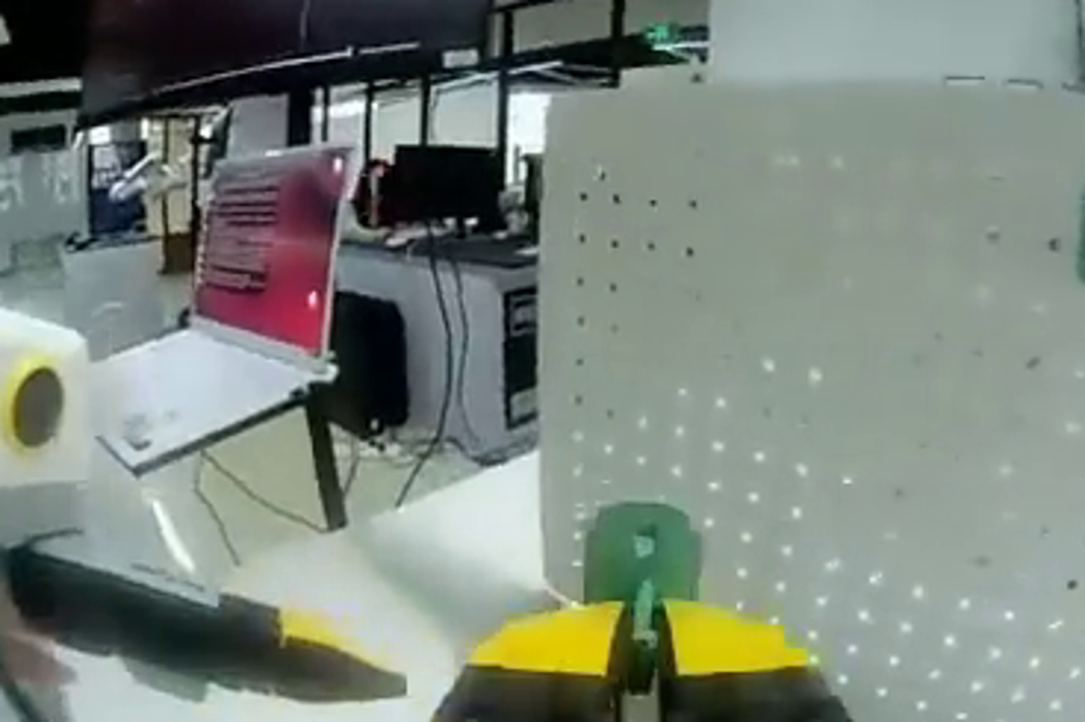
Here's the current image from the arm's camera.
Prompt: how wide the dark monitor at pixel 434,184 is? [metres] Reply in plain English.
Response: Maybe 0.38 metres.

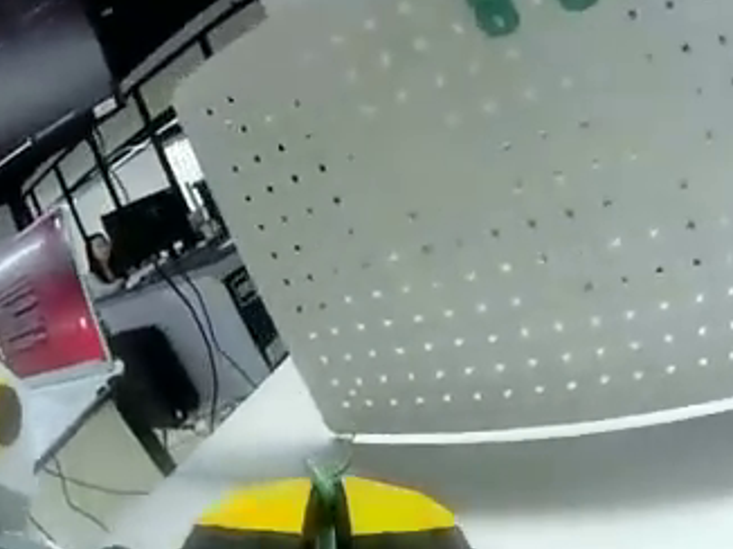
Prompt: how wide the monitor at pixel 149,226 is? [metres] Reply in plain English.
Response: Maybe 0.38 metres.

